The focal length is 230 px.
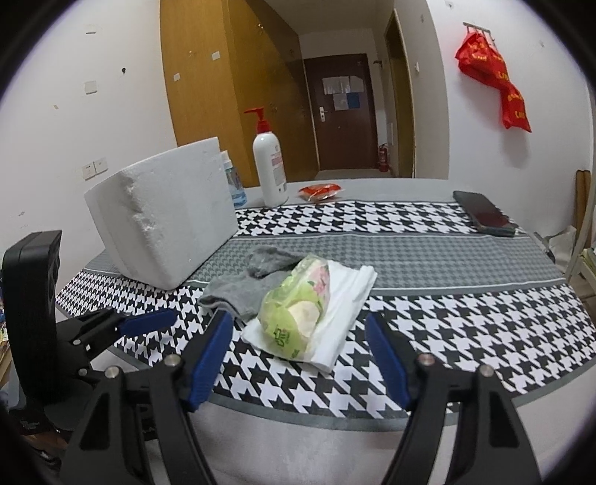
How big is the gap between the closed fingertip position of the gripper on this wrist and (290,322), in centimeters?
2.2

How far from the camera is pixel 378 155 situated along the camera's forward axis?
3.357 meters

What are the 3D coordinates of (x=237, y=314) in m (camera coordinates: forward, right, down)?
(0.195, -0.055, 0.054)

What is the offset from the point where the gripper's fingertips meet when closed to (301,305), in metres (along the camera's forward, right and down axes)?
(0.033, 0.001, 0.000)

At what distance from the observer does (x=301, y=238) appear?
0.319 meters

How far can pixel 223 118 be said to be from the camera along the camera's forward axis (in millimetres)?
1277

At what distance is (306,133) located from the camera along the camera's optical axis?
115.81 inches

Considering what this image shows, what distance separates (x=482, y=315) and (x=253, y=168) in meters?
1.569

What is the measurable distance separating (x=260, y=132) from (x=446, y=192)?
1.309ft

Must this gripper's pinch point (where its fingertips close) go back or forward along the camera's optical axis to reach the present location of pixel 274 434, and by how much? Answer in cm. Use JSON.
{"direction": "back", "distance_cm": 1.8}

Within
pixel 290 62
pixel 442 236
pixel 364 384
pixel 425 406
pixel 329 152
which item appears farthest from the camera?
pixel 329 152

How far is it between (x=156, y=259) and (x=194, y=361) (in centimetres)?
20.2

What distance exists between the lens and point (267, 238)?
335 mm

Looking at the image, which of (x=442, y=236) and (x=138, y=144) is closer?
(x=442, y=236)

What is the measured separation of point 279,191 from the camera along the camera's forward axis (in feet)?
1.416

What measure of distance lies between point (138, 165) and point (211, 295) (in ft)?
0.530

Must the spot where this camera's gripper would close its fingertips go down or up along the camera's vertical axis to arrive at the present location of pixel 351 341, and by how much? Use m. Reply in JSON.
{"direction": "down", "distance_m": 0.032}

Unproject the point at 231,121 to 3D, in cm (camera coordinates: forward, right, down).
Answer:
(128.6, -44.6, -87.6)

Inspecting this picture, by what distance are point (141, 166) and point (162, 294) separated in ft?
0.526

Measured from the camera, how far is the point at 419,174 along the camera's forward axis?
168.5 cm

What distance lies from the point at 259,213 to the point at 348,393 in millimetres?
355

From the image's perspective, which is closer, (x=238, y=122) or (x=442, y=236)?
(x=442, y=236)

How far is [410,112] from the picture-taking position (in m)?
2.011

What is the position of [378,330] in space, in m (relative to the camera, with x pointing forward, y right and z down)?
(0.097, 0.037, 0.035)

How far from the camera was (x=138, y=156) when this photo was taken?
3.652 feet

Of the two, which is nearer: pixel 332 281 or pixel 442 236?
pixel 332 281

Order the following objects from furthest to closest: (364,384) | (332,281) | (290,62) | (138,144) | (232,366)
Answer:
(290,62)
(138,144)
(332,281)
(232,366)
(364,384)
